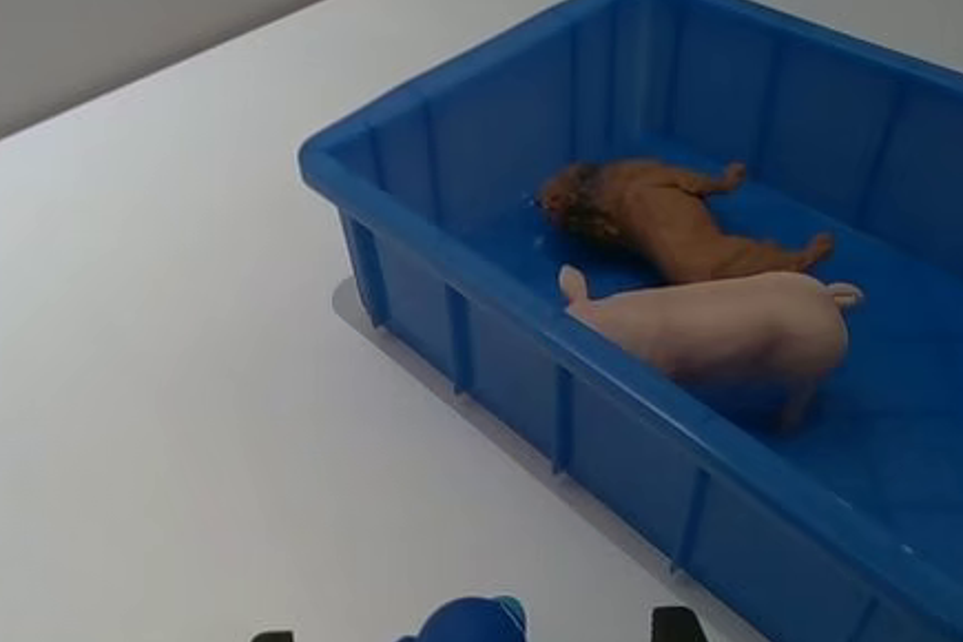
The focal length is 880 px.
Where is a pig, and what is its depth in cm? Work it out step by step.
Position in the image: (773, 324)
Edges: (566, 302), (839, 361)
Size in the image = √((839 − 566)² + (361 − 302)²) = 279 px
Real size ≈ 7.8 cm
Depth = focal length × real size / size in the image = 880 × 7.8 / 279 = 24.6 cm
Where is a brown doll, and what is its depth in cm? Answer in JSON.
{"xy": [640, 206], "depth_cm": 30.5}
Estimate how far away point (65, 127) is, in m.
0.450
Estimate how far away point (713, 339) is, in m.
0.245
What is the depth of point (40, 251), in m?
0.379
